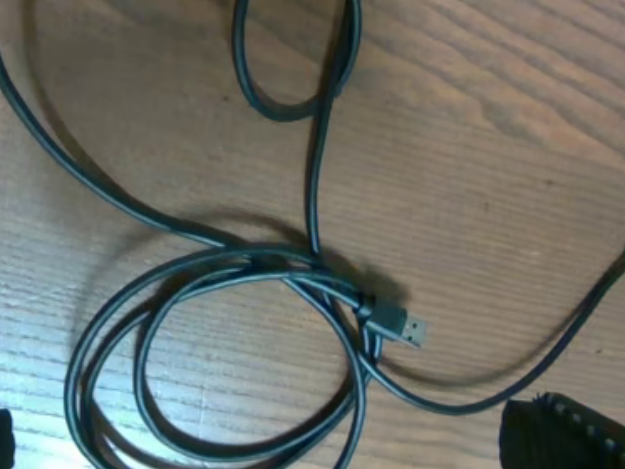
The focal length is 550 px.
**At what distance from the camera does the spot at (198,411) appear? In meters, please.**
Looks like 0.227 m.

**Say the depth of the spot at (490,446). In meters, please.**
I'd estimate 0.287 m.

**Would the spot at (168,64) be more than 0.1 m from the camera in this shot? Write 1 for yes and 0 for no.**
1

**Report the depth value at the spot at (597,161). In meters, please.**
Maybe 0.293 m.

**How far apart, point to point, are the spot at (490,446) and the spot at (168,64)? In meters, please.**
0.241 m

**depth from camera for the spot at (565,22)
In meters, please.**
0.277 m, roughly.

